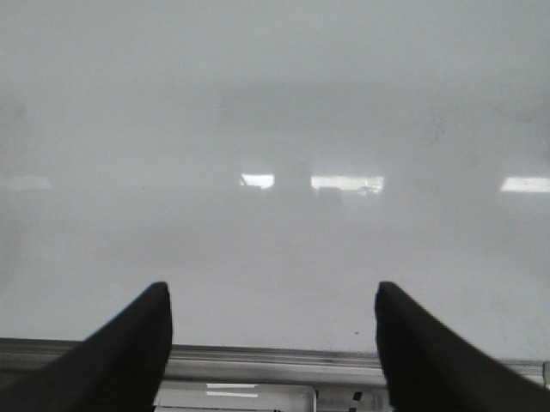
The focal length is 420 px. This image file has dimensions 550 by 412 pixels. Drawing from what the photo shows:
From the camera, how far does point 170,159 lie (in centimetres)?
23.5

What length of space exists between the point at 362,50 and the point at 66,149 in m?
0.171

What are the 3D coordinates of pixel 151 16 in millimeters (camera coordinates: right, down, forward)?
(-67, -96, 225)

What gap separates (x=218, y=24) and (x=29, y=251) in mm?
168

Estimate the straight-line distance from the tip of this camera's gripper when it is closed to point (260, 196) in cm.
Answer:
12.3

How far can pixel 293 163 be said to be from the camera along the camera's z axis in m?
0.233

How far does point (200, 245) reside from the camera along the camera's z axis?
0.789 ft

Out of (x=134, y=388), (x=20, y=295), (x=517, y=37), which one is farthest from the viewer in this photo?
(x=20, y=295)

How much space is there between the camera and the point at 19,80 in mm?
232

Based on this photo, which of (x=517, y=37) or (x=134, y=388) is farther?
(x=517, y=37)

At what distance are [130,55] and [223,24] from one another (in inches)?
2.10

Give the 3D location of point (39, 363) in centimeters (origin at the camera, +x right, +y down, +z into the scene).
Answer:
(-14.1, 9.8, 25.0)

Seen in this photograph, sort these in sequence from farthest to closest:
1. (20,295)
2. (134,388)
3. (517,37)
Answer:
(20,295)
(517,37)
(134,388)

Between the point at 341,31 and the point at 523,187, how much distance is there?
129 millimetres

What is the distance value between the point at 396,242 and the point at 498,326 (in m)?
0.075

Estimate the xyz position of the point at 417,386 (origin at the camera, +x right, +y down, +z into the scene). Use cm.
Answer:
(2.8, 3.9, 8.6)

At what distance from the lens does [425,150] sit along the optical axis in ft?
0.752

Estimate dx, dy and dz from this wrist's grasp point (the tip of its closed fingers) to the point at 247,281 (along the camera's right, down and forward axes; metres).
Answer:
(-0.018, 0.017, 0.125)

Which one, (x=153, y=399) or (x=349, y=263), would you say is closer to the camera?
(x=153, y=399)

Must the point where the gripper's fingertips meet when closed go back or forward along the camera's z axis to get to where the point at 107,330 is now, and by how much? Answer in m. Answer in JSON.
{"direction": "back", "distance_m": 0.031}

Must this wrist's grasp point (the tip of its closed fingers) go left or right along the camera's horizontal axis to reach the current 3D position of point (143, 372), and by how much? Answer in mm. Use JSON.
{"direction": "left", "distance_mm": 29}

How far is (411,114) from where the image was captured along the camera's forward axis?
0.227 meters

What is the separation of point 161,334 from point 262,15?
179 millimetres

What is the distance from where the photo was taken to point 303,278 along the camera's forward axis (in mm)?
240

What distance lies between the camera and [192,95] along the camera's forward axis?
23.0 centimetres

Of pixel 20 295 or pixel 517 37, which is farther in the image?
pixel 20 295

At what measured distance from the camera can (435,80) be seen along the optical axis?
8.83 inches
